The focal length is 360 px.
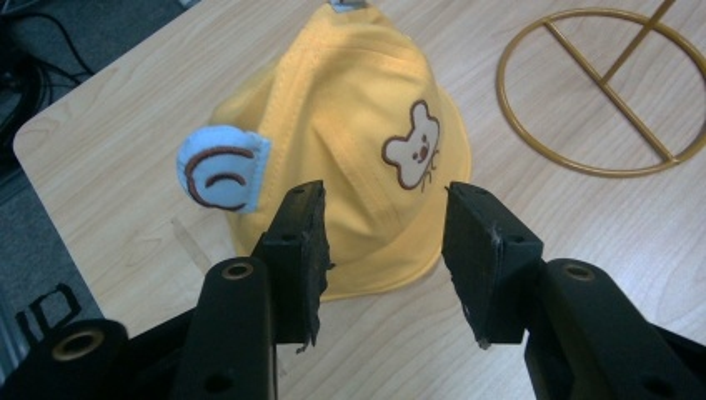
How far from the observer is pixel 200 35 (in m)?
0.361

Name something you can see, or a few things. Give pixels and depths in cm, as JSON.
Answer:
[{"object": "hat", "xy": [350, 167], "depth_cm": 18.7}, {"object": "blue felt ear", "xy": [225, 167], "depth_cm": 15.7}]

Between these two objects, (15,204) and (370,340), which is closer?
(370,340)

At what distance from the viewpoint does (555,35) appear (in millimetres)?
309

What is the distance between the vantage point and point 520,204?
0.861 ft

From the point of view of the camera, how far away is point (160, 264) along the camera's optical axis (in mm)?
279

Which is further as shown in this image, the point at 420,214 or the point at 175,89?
the point at 175,89

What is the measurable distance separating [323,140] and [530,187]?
0.168 metres

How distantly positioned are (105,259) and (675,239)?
0.417 m

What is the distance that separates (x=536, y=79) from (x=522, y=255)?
277mm

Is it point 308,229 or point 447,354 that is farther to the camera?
point 447,354

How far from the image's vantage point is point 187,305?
0.867 ft

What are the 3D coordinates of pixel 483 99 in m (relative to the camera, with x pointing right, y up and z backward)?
(0.108, 0.084, -0.297)

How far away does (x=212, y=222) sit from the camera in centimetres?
28.6

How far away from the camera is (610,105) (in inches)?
11.08

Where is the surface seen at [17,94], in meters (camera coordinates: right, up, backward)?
(-1.108, 0.351, -1.187)

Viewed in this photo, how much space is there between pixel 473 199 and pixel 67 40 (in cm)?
168.5

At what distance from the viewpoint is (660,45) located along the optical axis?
0.294 meters
